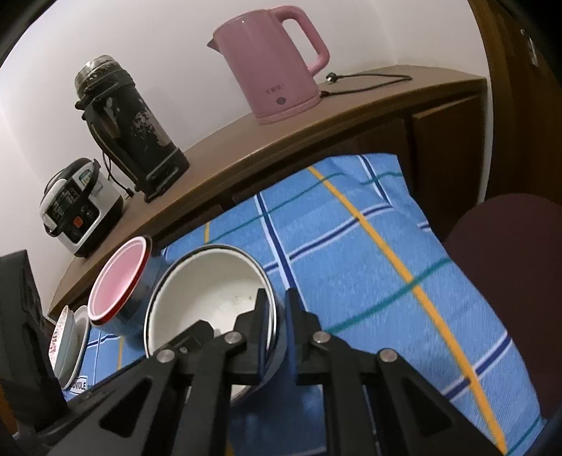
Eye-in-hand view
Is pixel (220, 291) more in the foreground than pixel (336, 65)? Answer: Yep
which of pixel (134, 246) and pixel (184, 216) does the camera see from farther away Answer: Pixel (184, 216)
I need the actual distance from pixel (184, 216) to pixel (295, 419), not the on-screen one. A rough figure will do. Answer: 31cm
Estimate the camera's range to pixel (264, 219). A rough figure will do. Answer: 25cm
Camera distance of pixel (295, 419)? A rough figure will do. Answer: 9cm
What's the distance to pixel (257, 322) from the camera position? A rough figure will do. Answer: 9cm
